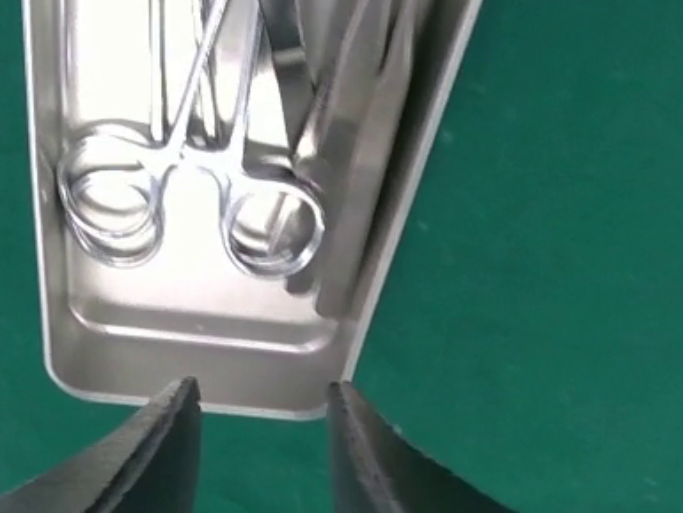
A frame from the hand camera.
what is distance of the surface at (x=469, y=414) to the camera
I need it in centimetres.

26.1 centimetres

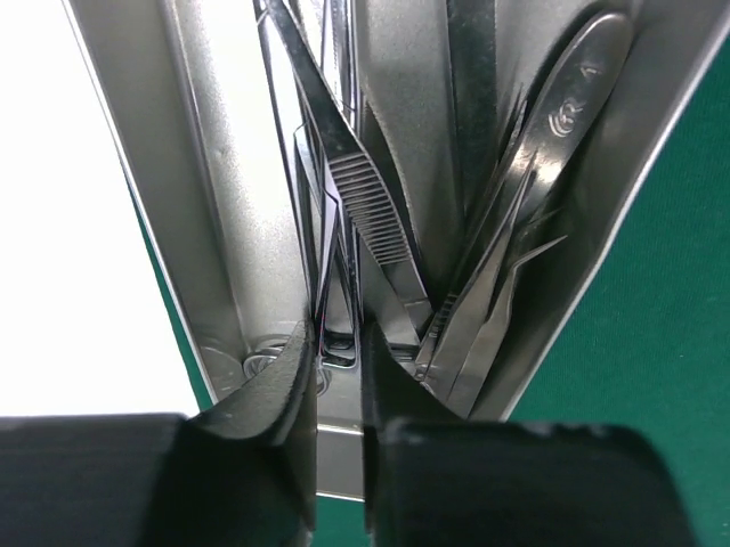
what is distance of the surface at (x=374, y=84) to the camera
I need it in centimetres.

9.4 centimetres

